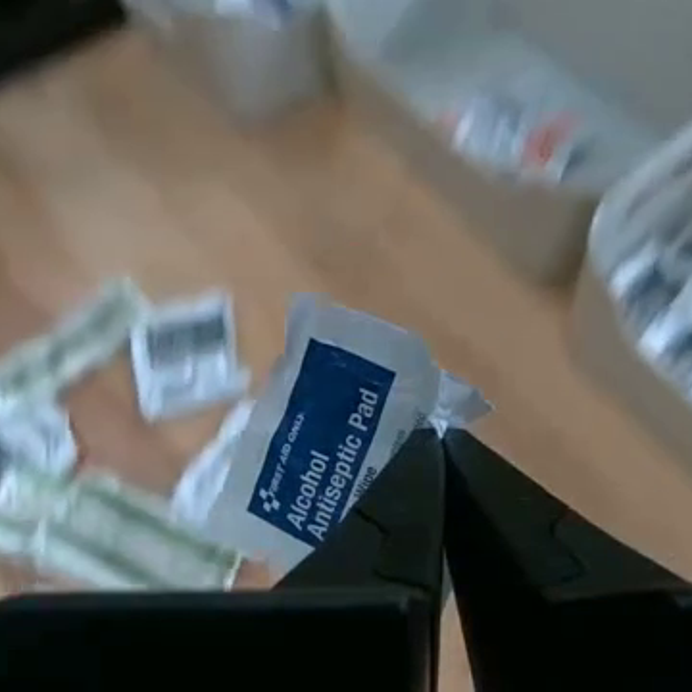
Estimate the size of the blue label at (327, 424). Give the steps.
Physical span ~ 3.6 cm
Edges: (286, 531), (355, 354)
Span in the image = sqrt((355 - 286)**2 + (531 - 354)**2) = 190 px
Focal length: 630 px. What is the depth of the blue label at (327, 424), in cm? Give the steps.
Depth = focal length * physical span / span in the image = 630 * 3.6 / 190 = 11.9 cm
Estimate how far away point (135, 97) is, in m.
0.378
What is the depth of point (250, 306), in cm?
30.9
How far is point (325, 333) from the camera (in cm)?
11.9
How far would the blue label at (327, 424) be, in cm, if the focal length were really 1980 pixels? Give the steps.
Depth = focal length * physical span / span in the image = 1980 * 3.6 / 190 = 37.5 cm
